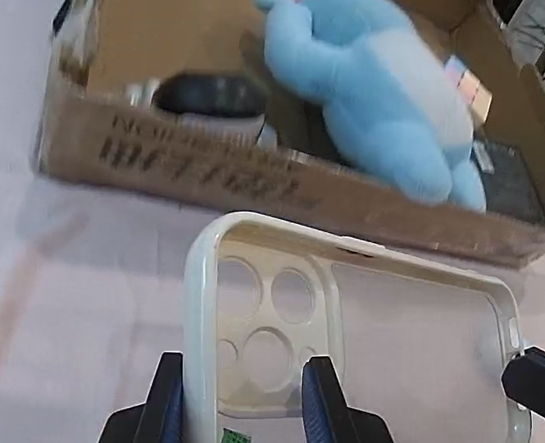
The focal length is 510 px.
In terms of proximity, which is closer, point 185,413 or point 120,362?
point 185,413

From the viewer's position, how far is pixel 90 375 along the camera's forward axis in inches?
7.30

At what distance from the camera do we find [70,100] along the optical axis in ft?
0.651

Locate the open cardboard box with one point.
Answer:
(206,169)

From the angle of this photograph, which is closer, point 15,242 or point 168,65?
point 15,242

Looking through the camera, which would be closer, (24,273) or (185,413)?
(185,413)

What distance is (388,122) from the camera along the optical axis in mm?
281

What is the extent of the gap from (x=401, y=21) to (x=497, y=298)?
7.90 inches

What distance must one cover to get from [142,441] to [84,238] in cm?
16.5

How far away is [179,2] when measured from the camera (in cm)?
37.1

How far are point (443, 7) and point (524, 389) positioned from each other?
0.525 m

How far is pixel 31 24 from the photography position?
360 mm

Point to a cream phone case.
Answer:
(370,333)

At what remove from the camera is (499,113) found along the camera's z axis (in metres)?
0.504

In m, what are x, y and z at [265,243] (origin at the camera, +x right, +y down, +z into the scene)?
(-0.002, 0.006, 0.147)

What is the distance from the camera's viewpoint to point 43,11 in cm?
38.3

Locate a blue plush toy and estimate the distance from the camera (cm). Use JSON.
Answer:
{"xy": [370, 95], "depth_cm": 28.9}

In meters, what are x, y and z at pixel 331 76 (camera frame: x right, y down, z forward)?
(0.037, -0.088, 0.300)

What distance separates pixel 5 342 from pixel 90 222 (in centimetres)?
8.2

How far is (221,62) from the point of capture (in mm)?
363
